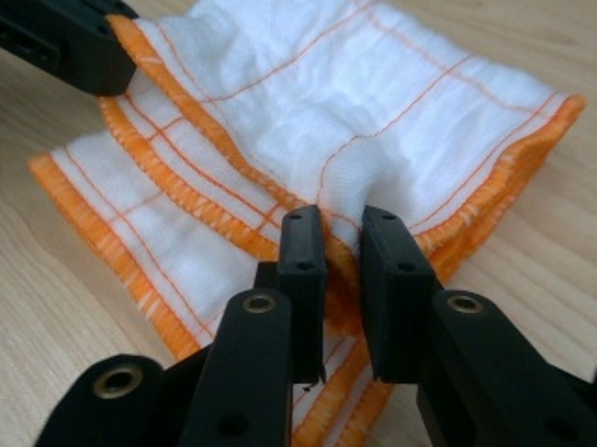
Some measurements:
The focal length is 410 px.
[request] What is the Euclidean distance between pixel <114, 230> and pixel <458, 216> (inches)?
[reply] About 3.5 inches.
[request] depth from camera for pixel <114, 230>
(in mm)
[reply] About 106 millimeters.
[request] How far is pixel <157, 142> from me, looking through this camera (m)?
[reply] About 0.109 meters.
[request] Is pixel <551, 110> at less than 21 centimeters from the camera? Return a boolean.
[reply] True
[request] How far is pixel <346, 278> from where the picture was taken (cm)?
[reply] About 9.1 centimeters.
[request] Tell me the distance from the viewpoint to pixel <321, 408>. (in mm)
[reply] About 104 millimeters.
